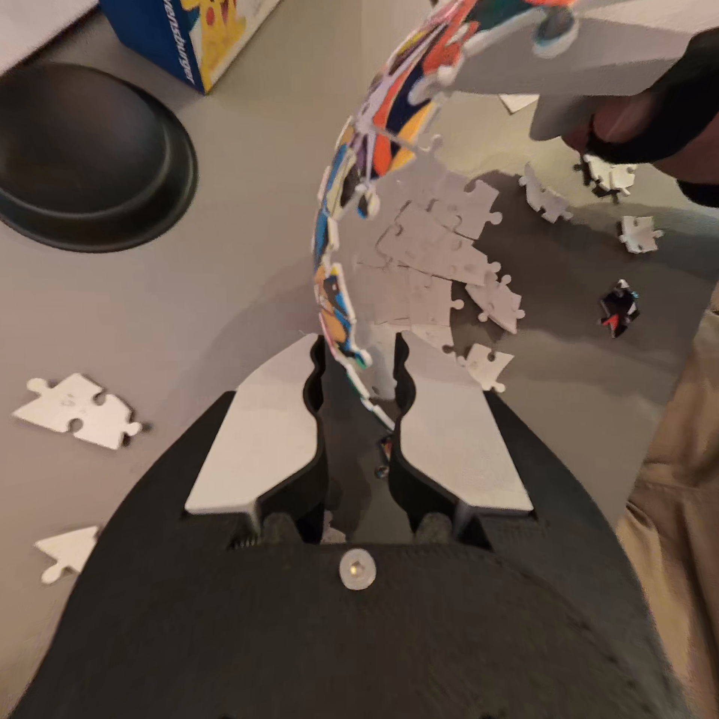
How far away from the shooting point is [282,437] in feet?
0.252

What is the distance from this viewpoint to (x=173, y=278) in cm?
14.6

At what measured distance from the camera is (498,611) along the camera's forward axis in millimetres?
44

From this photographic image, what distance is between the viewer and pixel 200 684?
0.038 m

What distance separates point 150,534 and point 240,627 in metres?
0.027

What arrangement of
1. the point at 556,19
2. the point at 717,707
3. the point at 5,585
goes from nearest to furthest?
the point at 556,19 → the point at 5,585 → the point at 717,707

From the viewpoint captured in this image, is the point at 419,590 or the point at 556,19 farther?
the point at 556,19

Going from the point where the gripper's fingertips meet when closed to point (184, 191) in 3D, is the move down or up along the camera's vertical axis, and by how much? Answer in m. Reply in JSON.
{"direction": "up", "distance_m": 0.072}

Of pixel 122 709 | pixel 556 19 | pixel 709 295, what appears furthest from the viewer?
pixel 709 295

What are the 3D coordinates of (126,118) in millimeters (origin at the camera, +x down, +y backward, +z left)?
(-110, -138, 106)

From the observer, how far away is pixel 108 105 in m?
0.136

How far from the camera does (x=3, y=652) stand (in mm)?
114

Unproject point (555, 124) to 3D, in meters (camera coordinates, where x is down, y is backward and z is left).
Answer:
(-0.091, -0.117, -0.076)

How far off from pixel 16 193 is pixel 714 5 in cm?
23.1

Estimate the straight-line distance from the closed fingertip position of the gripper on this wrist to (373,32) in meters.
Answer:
0.202

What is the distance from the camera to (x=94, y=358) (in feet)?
0.439

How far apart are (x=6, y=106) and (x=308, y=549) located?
0.210 metres

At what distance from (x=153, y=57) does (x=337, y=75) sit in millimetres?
97

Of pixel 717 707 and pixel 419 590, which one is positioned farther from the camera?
pixel 717 707

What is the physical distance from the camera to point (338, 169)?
0.233 ft

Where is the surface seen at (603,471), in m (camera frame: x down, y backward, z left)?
(0.070, -0.188, -0.152)

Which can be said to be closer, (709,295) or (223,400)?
(223,400)

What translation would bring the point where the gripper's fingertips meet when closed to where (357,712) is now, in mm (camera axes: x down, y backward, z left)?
(53, 106, 0)

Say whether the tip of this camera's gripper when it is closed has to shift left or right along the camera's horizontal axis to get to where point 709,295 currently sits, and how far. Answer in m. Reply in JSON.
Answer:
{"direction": "right", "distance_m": 0.267}

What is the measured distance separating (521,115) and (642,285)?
5.80 inches

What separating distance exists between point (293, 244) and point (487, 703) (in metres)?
0.170

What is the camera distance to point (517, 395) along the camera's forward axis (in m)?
0.181
